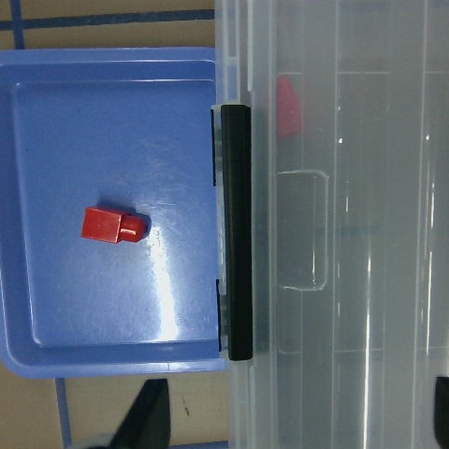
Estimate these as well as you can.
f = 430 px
How far should I advance the hand so its fingertips are level with the red block at (105, 224)? [inches] Round it.
Looks like 11 in.
Report the horizontal and vertical correction that brings the gripper in line with the blue tray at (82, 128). [inches] Round it.
8 in left and 5 in up, roughly.
how far sideways is the red block at (105, 224) from the tool tip
[inches] Round it.
I'd say 7 in left.
